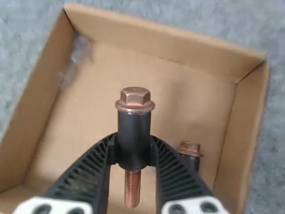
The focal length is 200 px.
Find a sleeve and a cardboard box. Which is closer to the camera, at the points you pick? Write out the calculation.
Sleeve: pixel (132, 127), depth ≈ 10.9 cm
Cardboard box: pixel (169, 42), depth ≈ 17.4 cm
Comparison: 10.9 < 17.4
Closer: sleeve
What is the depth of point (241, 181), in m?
0.133
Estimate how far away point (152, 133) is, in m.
0.181
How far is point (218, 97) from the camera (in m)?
0.188
